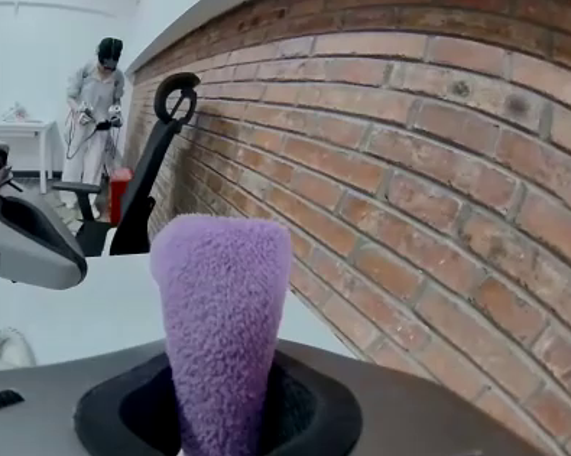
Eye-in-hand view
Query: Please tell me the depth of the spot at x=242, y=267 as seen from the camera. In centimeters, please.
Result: About 6.0 centimeters from the camera.
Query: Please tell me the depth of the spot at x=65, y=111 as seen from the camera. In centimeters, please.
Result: About 147.3 centimeters from the camera.
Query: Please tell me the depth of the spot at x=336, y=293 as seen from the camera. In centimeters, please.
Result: About 41.1 centimeters from the camera.
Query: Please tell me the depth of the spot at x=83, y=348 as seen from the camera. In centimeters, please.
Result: About 17.2 centimeters from the camera.
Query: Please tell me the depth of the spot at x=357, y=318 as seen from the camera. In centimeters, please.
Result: About 38.2 centimeters from the camera.
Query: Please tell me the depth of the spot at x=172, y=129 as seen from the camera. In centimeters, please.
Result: About 46.6 centimeters from the camera.
